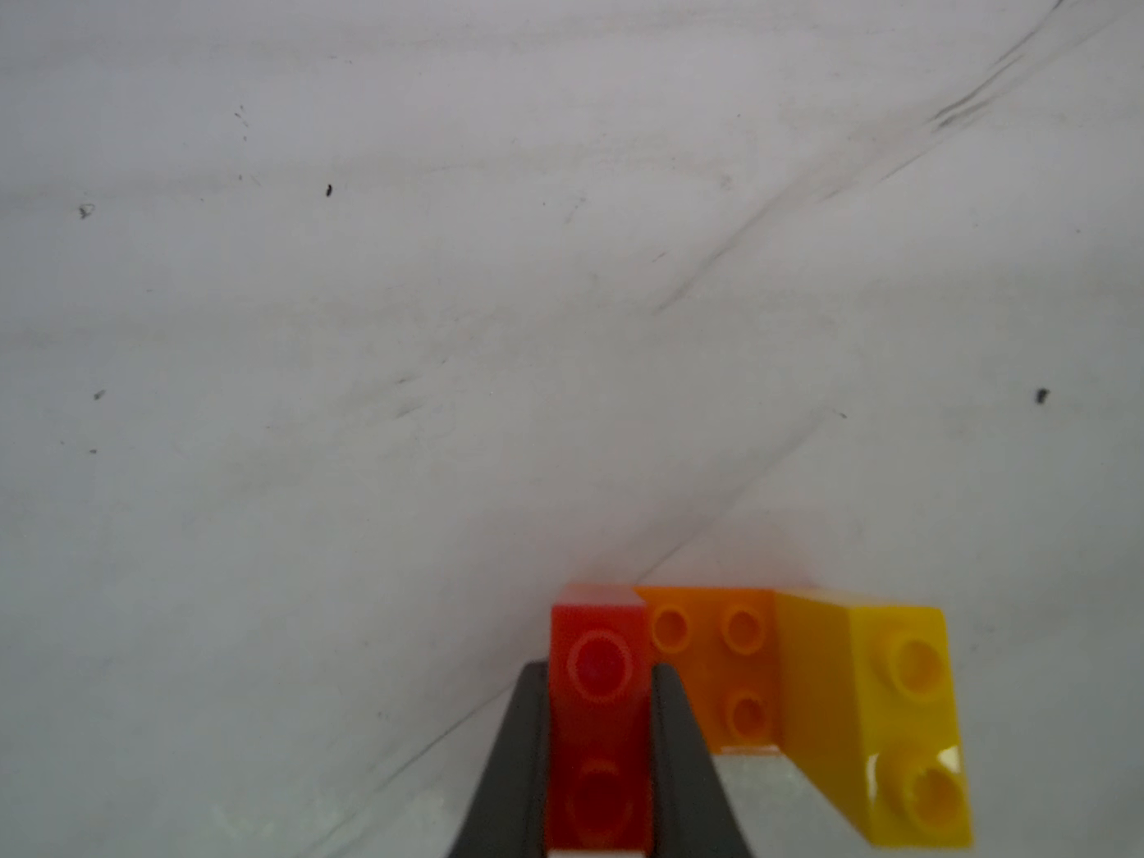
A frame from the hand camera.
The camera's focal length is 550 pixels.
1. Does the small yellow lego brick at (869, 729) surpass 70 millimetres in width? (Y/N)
N
